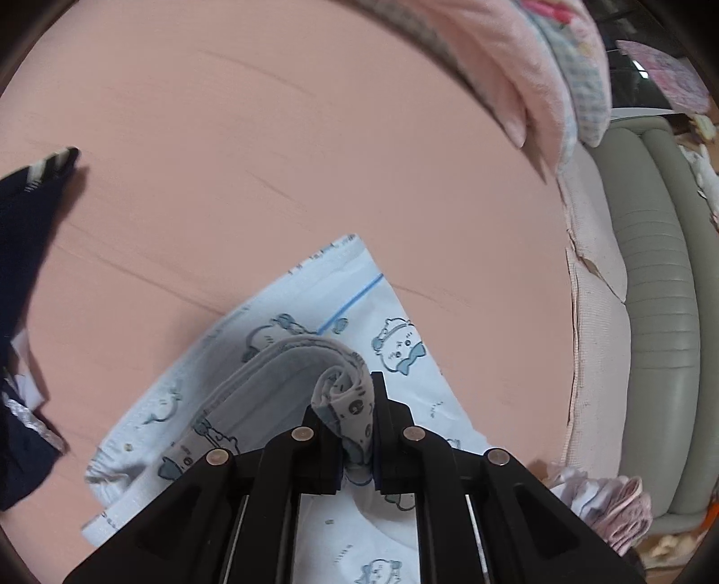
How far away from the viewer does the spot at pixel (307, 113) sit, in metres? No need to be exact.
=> ~0.19 metres
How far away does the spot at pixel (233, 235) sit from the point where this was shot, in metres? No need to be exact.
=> ~0.15 metres
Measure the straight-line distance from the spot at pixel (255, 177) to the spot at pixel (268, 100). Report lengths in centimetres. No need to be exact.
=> ~8 centimetres
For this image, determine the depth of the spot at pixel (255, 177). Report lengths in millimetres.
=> ~162 millimetres
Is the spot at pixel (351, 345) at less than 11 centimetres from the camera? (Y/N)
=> N
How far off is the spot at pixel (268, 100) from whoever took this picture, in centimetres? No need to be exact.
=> ~17 centimetres
